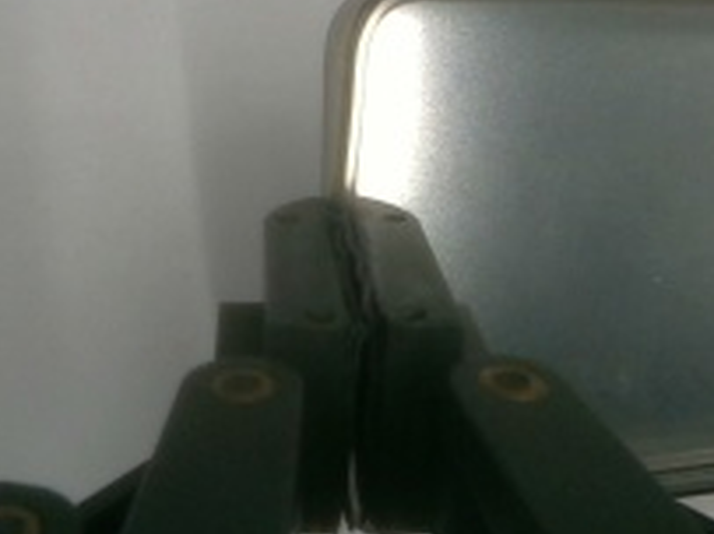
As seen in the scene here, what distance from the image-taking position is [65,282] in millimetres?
133

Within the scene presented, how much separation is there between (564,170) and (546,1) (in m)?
0.02

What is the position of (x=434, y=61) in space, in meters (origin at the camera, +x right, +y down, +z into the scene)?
(0.009, -0.025, 0.093)

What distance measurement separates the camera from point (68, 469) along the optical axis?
0.13 meters

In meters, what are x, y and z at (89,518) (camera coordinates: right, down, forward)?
(-0.022, 0.020, 0.061)

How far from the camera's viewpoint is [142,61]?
137mm

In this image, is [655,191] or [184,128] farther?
[184,128]

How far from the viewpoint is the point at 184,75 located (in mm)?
139

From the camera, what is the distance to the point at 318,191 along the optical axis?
145 mm

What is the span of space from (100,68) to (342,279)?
0.08 m

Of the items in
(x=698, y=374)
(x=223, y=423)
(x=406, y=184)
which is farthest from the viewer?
(x=698, y=374)

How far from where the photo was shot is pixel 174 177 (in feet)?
0.45

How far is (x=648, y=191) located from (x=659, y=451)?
4.4cm

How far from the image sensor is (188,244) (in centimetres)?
13.9

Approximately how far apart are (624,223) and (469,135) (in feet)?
0.09

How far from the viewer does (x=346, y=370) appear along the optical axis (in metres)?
0.08

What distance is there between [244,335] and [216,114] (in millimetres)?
68

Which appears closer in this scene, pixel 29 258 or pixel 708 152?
pixel 708 152

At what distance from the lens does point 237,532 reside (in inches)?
2.12

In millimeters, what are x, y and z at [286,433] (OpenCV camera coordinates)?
(-6, 14, 64)

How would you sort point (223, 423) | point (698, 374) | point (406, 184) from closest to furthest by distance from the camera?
point (223, 423), point (406, 184), point (698, 374)

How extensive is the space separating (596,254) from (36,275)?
9.3 cm

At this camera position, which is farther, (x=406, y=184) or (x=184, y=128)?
(x=184, y=128)
